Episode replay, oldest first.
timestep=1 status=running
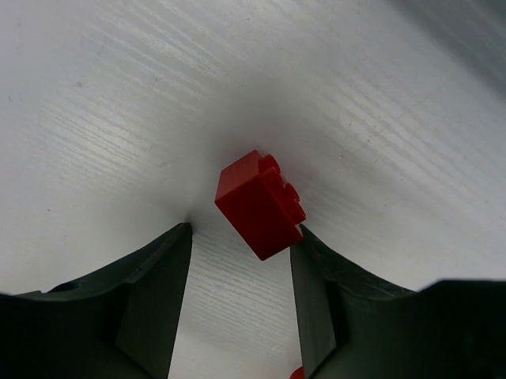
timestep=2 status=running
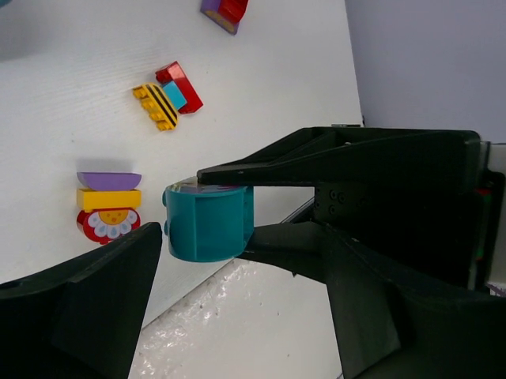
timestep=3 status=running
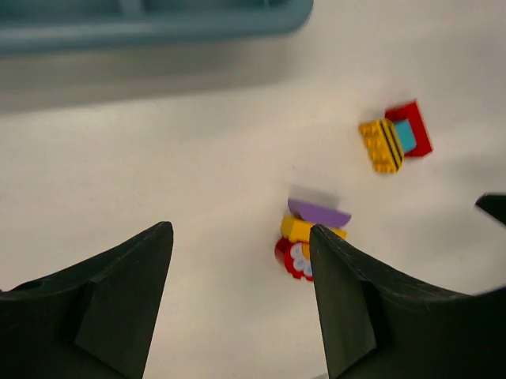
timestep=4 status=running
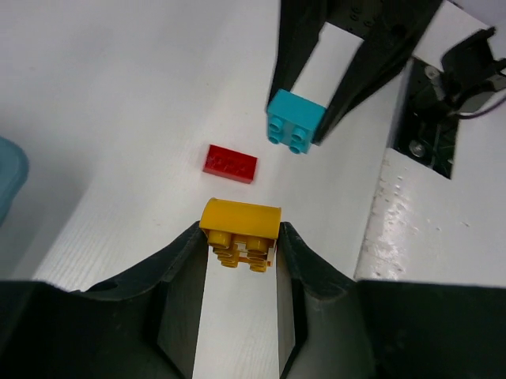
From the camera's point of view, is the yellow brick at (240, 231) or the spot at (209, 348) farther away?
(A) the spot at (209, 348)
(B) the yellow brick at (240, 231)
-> A
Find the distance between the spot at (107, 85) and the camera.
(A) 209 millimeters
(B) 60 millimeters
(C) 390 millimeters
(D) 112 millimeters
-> C
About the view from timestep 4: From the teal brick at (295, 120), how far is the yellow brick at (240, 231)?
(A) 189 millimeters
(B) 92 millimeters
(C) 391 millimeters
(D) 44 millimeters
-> B
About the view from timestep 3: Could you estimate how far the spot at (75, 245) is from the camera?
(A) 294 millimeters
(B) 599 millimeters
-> A
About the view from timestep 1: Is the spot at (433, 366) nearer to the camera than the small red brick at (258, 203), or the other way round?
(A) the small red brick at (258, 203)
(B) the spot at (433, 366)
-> B
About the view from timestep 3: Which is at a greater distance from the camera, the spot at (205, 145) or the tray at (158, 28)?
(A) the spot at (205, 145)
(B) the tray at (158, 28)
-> A
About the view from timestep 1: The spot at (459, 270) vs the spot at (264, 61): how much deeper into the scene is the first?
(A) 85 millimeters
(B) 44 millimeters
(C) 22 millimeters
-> B
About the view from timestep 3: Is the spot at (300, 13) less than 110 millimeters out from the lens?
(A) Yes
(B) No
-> B
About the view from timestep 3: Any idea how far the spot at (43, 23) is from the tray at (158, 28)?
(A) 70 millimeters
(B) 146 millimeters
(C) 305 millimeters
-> A
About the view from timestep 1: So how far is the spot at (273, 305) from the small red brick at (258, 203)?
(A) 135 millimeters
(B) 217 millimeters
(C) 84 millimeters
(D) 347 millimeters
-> C
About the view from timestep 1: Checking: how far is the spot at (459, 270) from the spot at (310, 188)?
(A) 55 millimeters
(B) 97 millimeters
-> B
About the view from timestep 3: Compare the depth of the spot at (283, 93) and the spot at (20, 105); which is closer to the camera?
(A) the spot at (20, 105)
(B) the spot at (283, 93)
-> A
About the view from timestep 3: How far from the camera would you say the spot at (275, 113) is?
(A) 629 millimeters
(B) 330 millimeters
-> B
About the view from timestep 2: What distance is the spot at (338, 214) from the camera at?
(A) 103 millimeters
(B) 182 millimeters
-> B
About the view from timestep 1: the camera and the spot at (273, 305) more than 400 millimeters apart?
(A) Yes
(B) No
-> B
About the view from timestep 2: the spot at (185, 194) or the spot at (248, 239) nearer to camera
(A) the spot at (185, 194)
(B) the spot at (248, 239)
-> A
